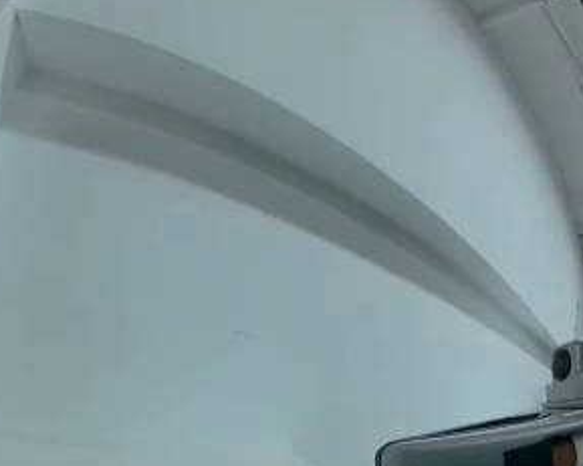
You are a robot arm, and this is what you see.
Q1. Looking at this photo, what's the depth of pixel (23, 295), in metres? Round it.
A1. 0.40

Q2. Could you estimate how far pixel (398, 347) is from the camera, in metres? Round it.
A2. 0.96

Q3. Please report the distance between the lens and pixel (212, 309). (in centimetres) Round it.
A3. 61

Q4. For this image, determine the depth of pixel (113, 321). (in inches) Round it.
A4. 19

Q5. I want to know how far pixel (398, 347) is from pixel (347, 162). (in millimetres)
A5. 610

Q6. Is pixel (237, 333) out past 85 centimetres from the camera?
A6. nope

